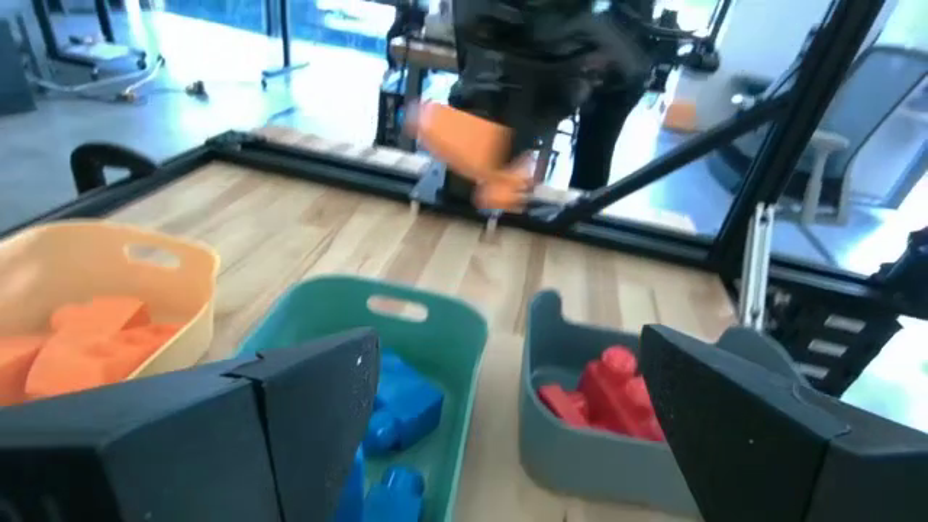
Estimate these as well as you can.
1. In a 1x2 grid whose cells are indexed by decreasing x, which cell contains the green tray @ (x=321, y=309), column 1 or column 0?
Column 1
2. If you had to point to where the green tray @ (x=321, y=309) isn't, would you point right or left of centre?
Right
